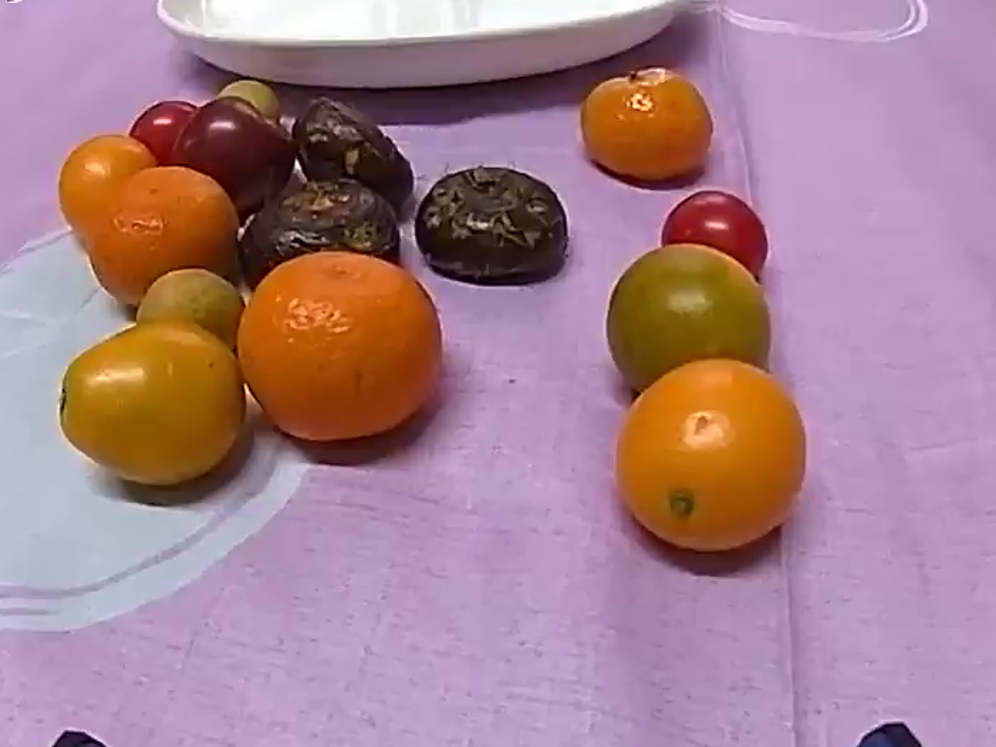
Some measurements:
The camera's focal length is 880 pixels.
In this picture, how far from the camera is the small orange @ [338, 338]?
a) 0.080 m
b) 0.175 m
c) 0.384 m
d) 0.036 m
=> b)
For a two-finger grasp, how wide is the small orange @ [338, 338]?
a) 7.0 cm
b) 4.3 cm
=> b)
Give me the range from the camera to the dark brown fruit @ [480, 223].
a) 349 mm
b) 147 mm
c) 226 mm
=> c)
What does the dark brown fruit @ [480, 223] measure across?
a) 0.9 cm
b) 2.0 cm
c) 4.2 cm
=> c)
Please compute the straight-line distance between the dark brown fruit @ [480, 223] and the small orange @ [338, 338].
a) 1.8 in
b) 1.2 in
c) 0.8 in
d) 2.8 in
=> d)
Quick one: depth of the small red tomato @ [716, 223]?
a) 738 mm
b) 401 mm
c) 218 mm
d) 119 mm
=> c)
